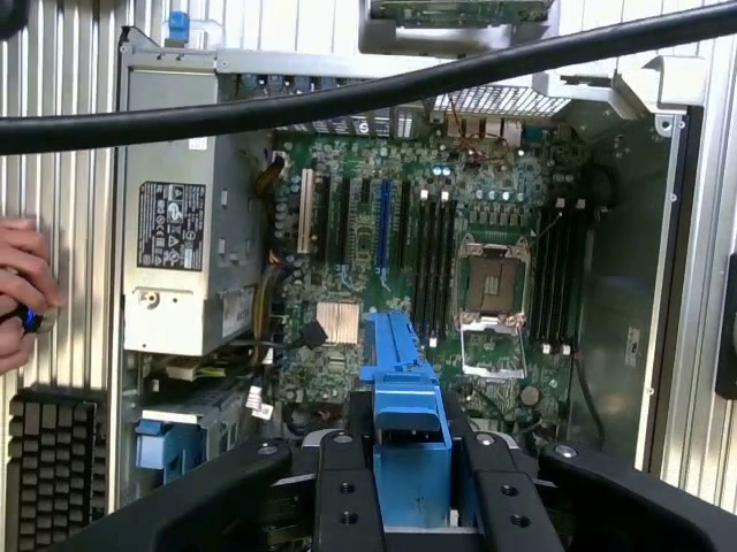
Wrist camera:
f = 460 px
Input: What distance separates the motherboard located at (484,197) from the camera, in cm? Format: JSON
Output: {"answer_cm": 46.9}
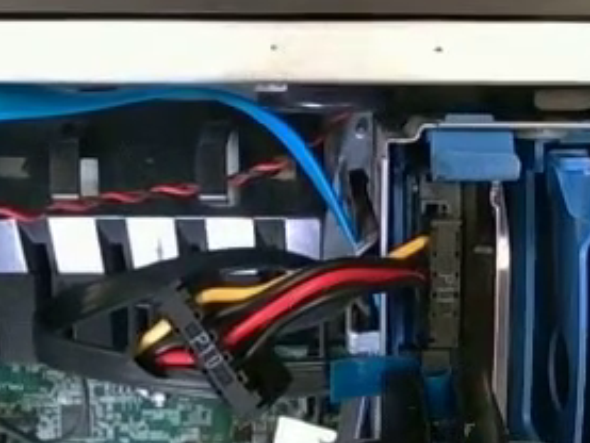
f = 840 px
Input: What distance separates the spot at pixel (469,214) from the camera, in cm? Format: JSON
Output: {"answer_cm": 16.7}
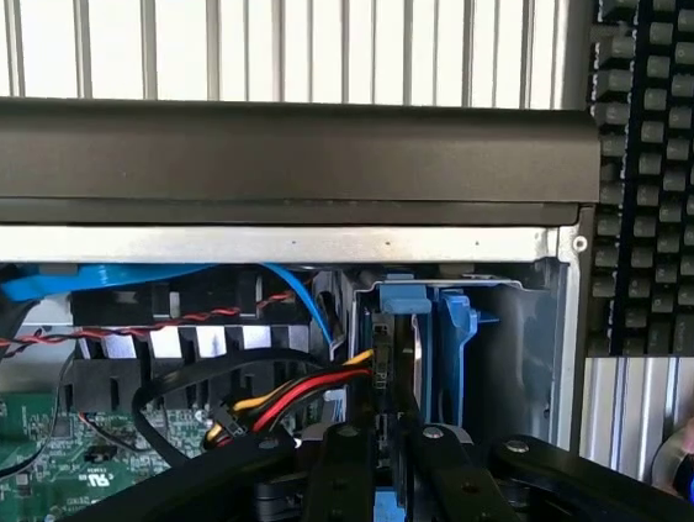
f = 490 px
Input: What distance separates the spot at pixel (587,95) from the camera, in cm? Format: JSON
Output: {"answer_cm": 30.6}
